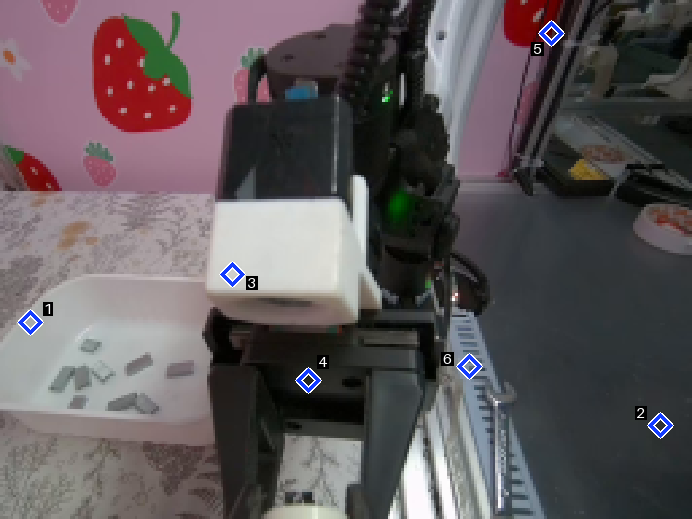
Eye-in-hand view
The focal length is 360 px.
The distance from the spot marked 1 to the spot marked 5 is 77.4 centimeters.
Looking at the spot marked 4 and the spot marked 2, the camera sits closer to the spot marked 4.
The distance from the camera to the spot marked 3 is 7.6 centimeters.
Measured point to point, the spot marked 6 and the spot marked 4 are 30.2 centimeters apart.
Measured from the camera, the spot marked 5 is 60.2 centimeters away.
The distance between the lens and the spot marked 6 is 39.9 centimeters.
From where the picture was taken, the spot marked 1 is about 33.7 centimeters away.
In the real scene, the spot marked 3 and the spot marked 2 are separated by 45.5 centimeters, point to point.
